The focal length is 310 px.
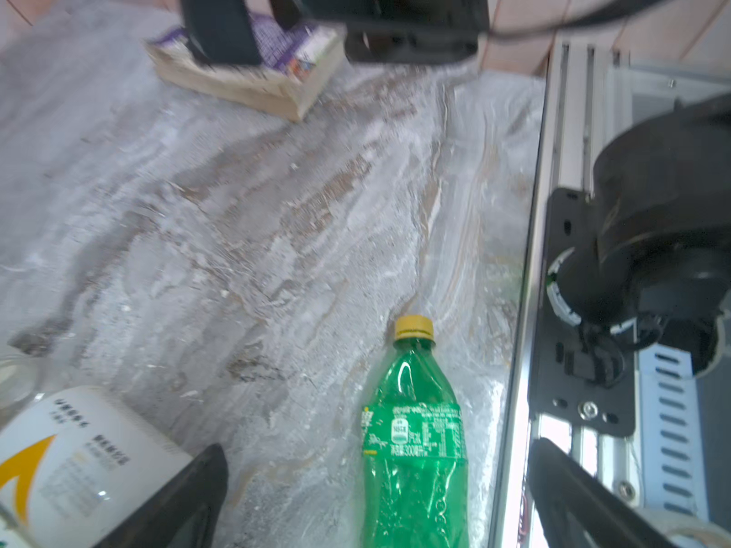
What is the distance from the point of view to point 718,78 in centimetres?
35.0

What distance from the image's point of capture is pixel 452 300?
0.859 ft

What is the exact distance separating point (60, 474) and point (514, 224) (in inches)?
14.08

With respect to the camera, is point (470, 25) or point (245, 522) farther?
point (245, 522)

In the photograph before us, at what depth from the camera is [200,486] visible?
7.9 cm

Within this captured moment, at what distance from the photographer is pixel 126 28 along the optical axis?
448 mm

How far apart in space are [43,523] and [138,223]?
0.23 meters

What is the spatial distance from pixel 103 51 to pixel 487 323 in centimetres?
57.5

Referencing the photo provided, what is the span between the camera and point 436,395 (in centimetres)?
19.8

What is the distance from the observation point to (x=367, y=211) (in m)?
0.30

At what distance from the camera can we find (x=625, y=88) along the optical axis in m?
0.35

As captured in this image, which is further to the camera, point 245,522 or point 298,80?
point 298,80

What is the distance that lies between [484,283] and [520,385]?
0.270 feet

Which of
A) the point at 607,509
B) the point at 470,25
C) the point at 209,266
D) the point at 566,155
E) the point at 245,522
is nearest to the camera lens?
the point at 607,509

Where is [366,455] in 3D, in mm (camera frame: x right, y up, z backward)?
(1, -109, -195)

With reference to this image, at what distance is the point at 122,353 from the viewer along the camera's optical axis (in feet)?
0.86

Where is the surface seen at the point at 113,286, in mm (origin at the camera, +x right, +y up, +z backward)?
(-228, -11, -288)

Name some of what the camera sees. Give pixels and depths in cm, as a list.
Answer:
- green bottle [415,441]: 18.7 cm
